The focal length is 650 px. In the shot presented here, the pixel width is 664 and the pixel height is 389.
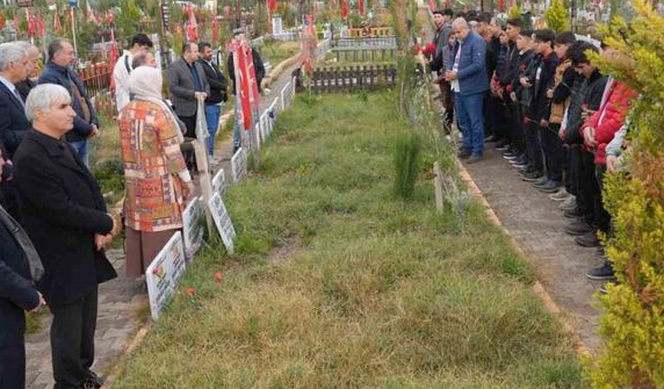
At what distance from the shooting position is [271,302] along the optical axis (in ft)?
13.5

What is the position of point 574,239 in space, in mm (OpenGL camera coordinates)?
(2046, -380, -5501)

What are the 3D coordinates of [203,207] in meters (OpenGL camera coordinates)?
(-1.08, -0.10, -5.54)

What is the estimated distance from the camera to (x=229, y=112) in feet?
40.3

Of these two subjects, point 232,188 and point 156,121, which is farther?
point 232,188

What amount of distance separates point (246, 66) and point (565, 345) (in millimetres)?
5742

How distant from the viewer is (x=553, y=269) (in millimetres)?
4918

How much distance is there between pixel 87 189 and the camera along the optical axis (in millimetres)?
3408

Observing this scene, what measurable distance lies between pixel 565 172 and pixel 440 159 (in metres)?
1.40

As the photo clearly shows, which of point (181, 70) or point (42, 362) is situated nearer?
point (42, 362)

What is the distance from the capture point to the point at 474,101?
26.3ft

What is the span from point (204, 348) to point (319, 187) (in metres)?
3.33

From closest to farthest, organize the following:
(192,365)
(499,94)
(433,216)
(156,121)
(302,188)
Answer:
1. (192,365)
2. (156,121)
3. (433,216)
4. (302,188)
5. (499,94)

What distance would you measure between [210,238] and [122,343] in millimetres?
1288

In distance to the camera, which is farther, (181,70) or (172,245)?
(181,70)

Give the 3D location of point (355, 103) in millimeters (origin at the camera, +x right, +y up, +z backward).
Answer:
(453, 1717, -12265)

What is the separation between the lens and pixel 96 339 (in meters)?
4.36

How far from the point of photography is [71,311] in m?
3.44

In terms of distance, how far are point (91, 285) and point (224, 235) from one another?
1871 millimetres

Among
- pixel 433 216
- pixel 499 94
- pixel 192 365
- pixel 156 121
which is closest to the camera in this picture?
pixel 192 365

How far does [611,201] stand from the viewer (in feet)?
6.88

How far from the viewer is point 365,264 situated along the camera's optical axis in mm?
4661

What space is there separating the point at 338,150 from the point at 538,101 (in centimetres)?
271
